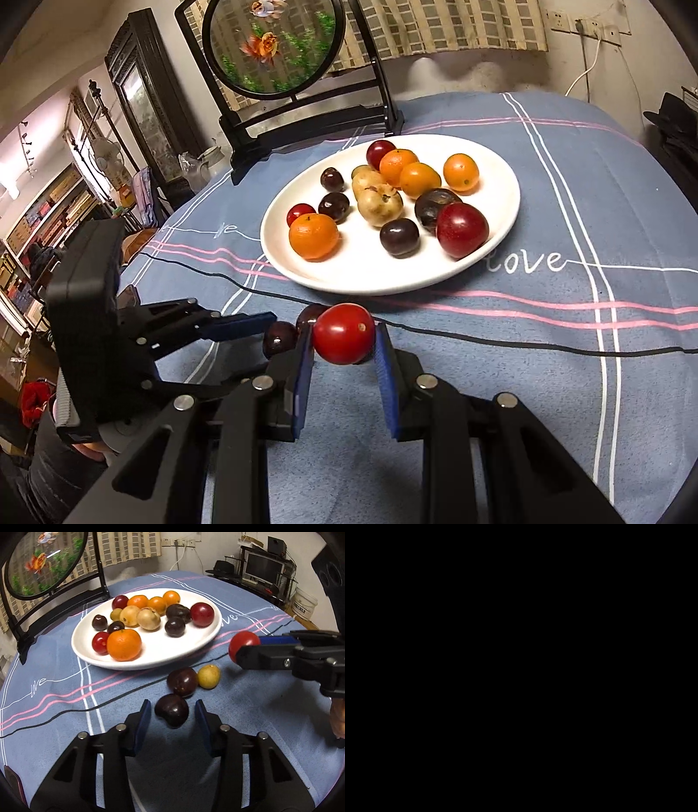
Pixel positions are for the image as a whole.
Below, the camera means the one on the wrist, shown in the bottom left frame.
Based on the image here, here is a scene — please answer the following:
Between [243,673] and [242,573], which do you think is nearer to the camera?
[243,673]

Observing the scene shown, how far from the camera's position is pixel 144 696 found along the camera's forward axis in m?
0.139

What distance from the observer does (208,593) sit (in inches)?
12.17

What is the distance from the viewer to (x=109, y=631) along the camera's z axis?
0.582ft

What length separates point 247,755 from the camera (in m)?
0.092

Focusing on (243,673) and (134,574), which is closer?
(243,673)

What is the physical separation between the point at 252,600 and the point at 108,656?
0.398 m

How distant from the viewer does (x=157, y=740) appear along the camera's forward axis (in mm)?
109

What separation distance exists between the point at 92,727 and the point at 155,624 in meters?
0.162

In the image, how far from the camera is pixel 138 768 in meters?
0.091

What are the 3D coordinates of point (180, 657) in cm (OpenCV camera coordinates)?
(0.9, -1.2, 13.8)

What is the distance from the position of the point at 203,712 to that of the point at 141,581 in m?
0.505

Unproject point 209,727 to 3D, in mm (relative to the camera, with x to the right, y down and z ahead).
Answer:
(24, 40, 80)

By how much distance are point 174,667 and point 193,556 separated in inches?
51.23

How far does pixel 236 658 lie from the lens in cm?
9.2

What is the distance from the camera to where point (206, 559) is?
3.168 ft

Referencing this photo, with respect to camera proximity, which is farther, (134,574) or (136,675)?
(134,574)
